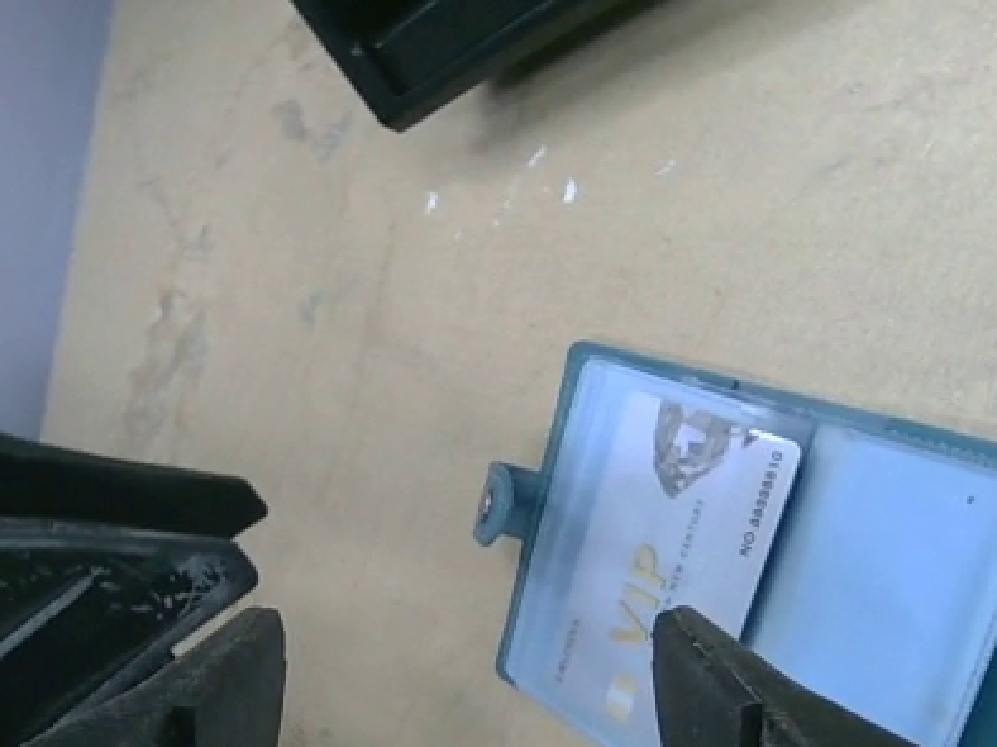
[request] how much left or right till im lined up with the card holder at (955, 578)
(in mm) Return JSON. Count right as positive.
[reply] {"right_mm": 91}
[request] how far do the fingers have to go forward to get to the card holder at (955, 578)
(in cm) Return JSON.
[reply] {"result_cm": 2.6}
